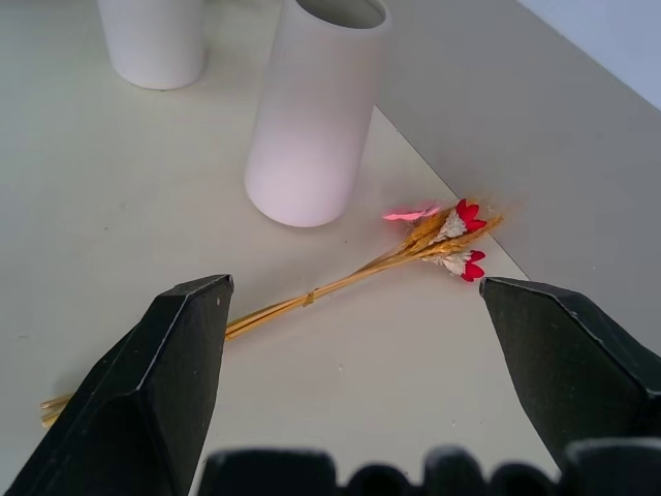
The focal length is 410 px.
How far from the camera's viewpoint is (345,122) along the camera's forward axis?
22.6 centimetres

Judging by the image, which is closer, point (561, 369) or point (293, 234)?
point (561, 369)

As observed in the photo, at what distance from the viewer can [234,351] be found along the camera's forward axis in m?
0.236

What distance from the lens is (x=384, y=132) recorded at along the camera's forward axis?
1.292 ft

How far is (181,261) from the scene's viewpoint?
0.260 metres

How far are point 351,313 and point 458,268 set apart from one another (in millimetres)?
85

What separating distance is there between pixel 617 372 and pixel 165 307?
74 mm

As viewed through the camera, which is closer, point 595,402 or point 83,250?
point 595,402

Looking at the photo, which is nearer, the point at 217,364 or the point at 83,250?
the point at 217,364

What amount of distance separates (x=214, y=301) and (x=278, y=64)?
172mm

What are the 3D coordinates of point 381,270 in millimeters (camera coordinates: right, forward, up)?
(40, 295, -17)

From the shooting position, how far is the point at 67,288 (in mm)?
233

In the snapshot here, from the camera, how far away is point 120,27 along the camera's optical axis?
300mm

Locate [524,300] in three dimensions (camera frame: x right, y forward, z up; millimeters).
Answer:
(41, 85, -11)

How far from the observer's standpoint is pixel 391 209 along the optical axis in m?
0.333

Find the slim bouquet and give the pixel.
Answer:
[341, 281]

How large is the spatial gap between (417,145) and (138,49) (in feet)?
0.832

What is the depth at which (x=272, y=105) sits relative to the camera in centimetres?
23.9
